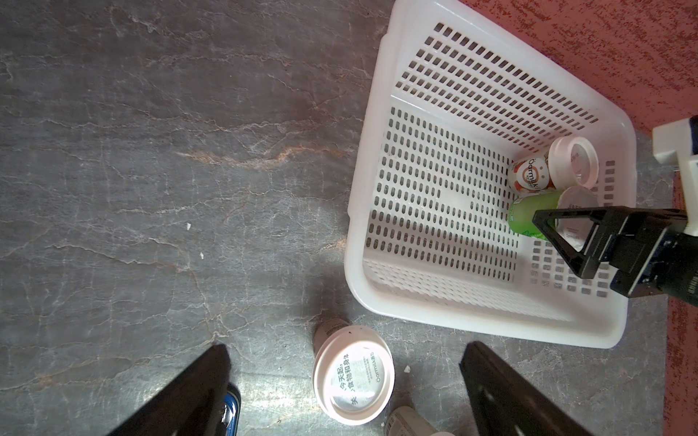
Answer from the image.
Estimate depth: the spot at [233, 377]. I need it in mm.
240 millimeters
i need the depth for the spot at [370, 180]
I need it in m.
0.184 meters
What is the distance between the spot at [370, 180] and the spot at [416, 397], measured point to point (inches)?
10.8 inches
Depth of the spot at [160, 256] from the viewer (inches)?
8.9 inches
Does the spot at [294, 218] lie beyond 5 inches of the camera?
Yes
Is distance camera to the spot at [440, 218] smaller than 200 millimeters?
No
